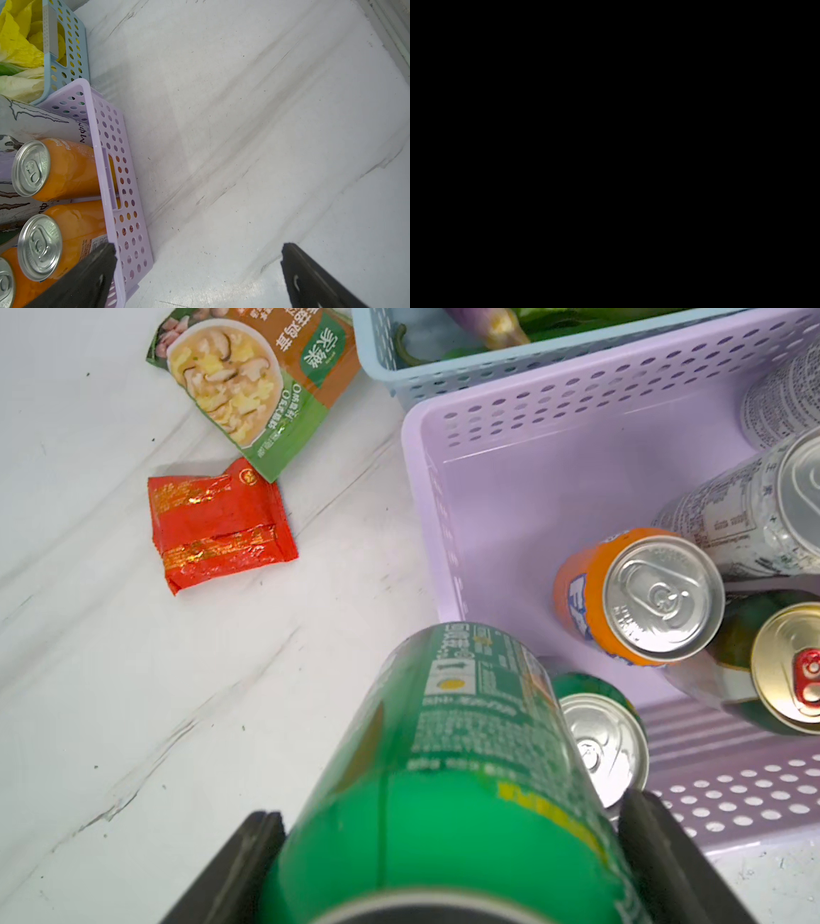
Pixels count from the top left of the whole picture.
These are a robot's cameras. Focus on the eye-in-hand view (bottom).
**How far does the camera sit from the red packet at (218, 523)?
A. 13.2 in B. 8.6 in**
A

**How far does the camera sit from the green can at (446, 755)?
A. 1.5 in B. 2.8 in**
B

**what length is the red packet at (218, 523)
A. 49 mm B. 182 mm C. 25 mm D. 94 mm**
D

